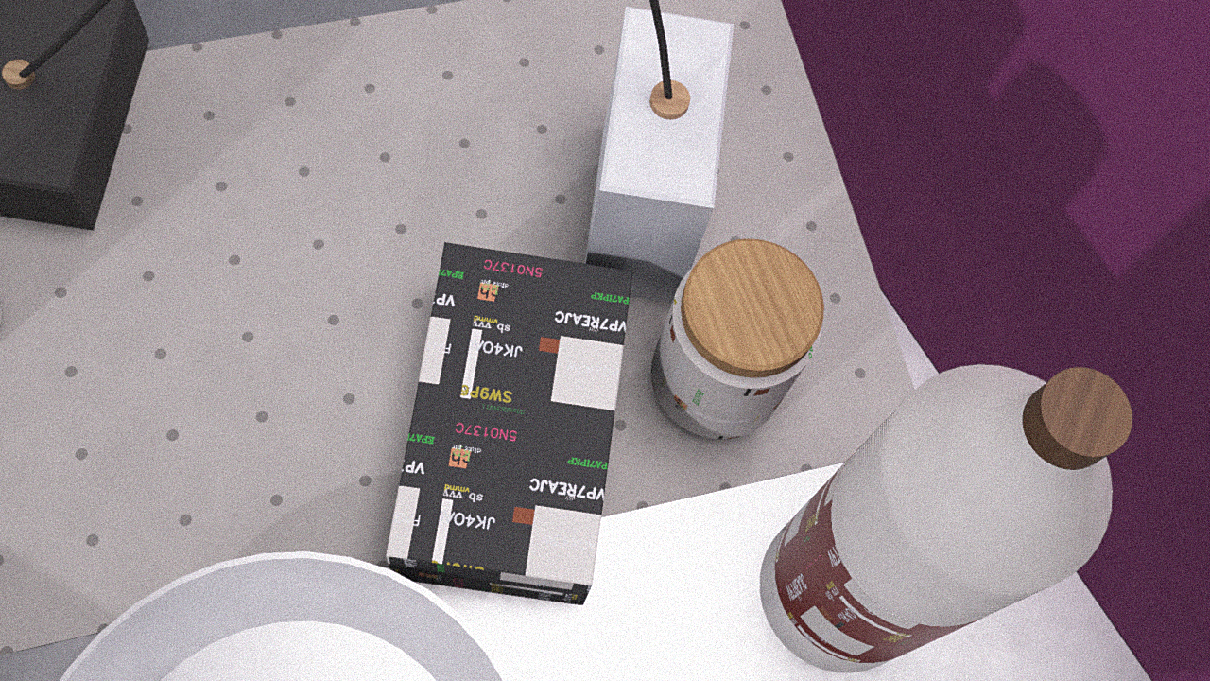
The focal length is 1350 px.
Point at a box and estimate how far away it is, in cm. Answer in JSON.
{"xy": [511, 426], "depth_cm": 67.5}
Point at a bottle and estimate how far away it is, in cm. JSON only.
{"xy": [947, 515], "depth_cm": 47.9}
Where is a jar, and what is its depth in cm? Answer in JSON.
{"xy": [736, 338], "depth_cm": 64.5}
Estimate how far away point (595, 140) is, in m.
0.803
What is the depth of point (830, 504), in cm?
58.0
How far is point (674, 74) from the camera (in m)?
0.677
